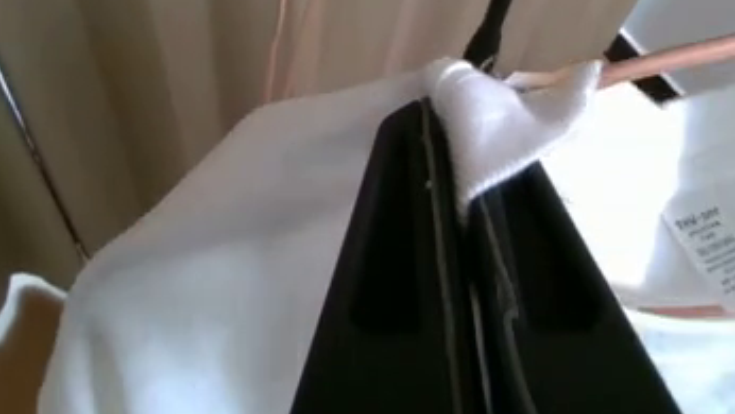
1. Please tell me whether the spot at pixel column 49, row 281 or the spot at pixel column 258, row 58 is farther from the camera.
the spot at pixel column 49, row 281
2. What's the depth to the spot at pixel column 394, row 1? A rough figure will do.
~1055 mm
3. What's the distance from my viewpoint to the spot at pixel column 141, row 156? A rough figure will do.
~1122 mm
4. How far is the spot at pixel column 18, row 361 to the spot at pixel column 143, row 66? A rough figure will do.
~627 mm
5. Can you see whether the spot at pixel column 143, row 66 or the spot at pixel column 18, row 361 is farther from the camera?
the spot at pixel column 18, row 361
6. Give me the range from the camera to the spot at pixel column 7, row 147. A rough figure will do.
~987 mm
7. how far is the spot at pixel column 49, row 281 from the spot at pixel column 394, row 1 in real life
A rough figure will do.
~813 mm
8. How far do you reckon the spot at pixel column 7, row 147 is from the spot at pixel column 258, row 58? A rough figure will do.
~375 mm
